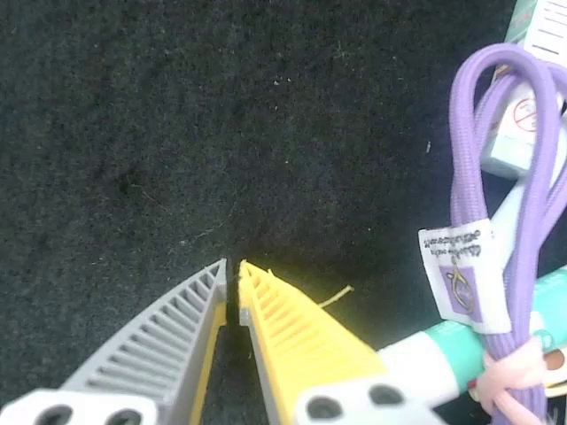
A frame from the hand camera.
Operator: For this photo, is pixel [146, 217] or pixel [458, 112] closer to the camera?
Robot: Pixel [458, 112].
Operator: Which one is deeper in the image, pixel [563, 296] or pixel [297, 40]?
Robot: Pixel [297, 40].
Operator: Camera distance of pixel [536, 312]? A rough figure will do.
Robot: Around 0.12 m.
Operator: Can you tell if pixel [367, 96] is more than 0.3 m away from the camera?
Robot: No.
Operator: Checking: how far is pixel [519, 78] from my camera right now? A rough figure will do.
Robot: Around 0.12 m.
